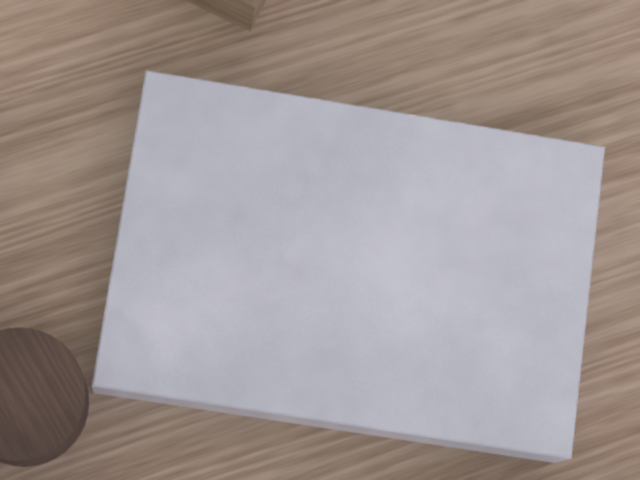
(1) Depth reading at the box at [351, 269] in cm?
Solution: Approximately 70.8 cm.
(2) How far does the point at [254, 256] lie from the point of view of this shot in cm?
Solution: Looks like 70.4 cm.
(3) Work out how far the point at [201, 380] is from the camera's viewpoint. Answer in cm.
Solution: About 69.2 cm from the camera.
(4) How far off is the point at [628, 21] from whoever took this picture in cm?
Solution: 77.7 cm from the camera.
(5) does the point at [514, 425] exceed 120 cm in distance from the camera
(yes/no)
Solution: no
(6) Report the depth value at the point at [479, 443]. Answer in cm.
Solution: Close to 69.9 cm.
